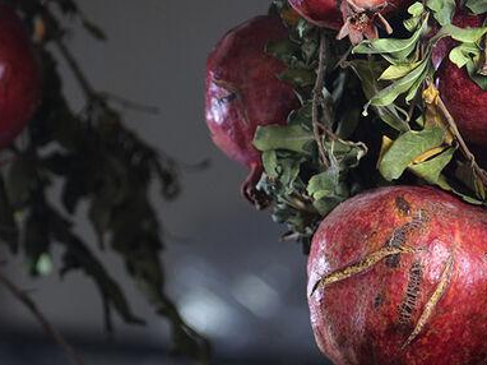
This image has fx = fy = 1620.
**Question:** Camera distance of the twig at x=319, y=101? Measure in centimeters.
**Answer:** 83.8 cm

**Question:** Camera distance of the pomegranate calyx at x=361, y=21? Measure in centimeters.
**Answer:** 80.8 cm

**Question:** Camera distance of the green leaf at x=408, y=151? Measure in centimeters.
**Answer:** 80.8 cm

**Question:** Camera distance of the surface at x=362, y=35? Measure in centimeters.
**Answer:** 81.1 cm

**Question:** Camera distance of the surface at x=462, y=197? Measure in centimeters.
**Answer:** 80.4 cm

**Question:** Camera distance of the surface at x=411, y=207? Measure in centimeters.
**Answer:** 78.8 cm

